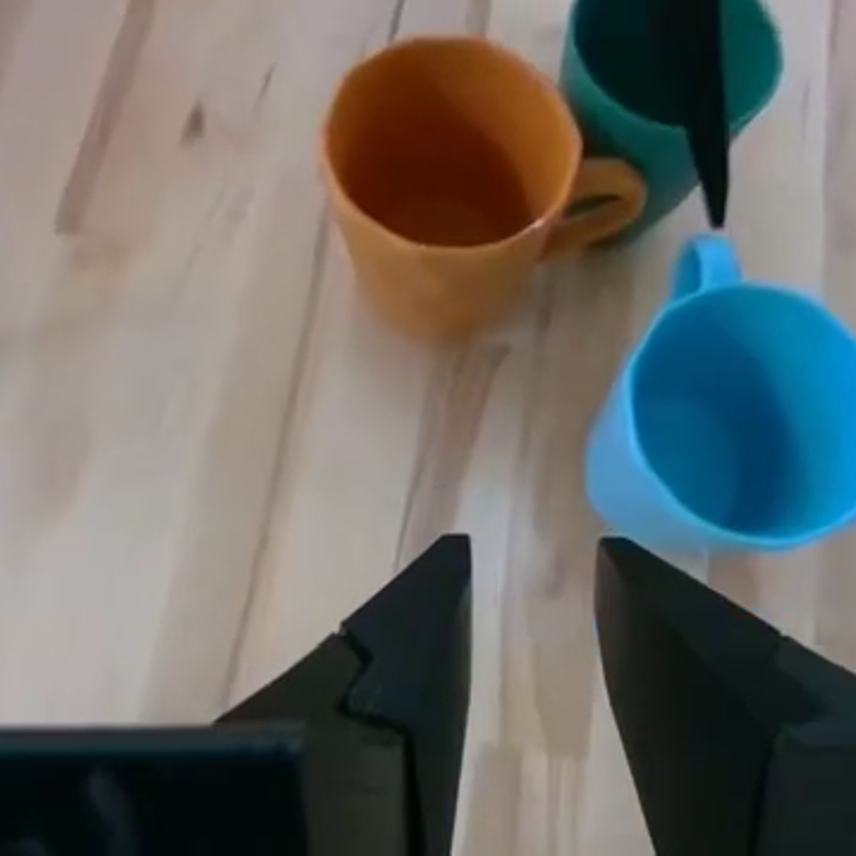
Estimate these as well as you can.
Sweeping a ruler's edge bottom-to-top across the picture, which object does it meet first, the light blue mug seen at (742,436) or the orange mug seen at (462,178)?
the light blue mug
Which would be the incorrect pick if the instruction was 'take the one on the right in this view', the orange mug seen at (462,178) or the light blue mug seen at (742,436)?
the orange mug
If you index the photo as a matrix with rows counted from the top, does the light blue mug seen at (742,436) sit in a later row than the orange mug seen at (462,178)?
yes
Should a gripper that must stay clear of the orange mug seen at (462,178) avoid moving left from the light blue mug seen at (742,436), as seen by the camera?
yes
